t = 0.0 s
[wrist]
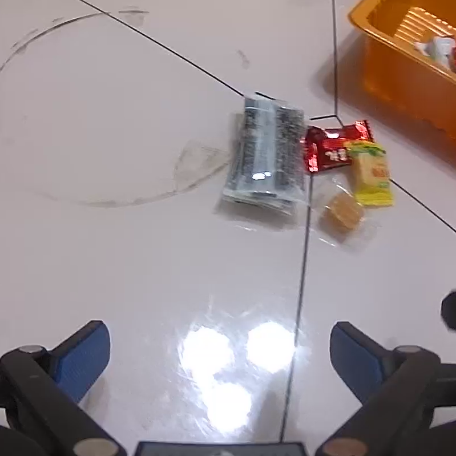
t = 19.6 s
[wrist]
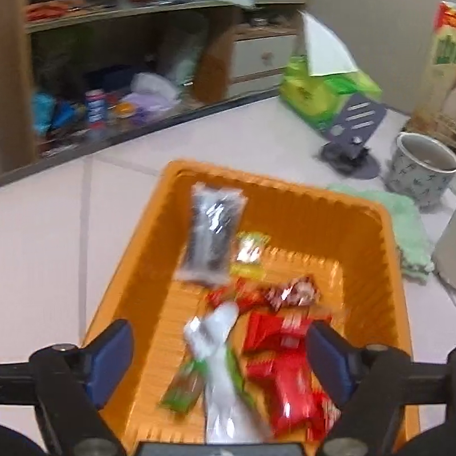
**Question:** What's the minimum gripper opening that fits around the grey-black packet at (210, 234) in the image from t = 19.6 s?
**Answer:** Around 0.041 metres, I'd say.

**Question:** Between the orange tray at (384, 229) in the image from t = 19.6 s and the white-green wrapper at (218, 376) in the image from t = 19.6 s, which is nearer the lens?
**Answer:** The white-green wrapper is closest.

